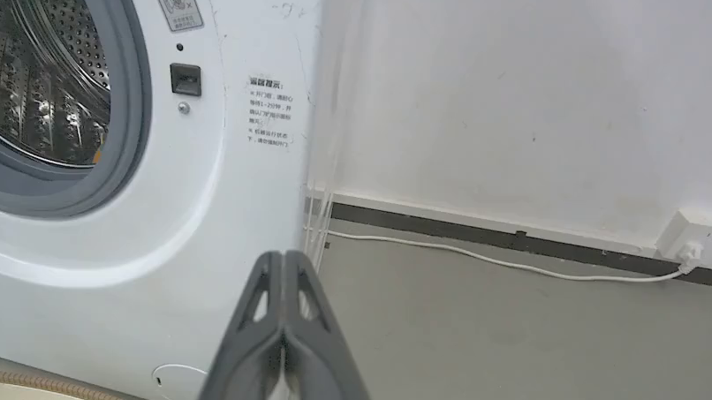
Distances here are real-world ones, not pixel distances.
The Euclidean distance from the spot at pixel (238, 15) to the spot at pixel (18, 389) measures 47.7cm.
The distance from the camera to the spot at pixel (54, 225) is 40.6cm.
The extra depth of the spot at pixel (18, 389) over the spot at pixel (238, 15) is 14.4cm.
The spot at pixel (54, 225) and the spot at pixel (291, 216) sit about 27.4cm from each other.
